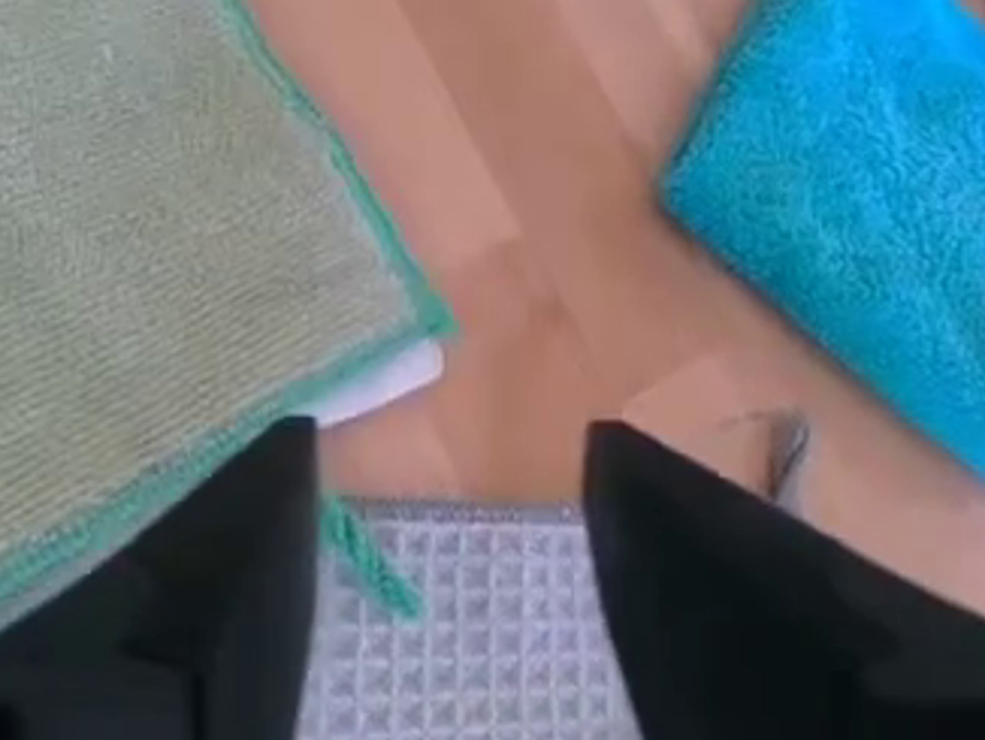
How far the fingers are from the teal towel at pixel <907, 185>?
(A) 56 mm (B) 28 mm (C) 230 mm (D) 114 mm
(C) 230 mm
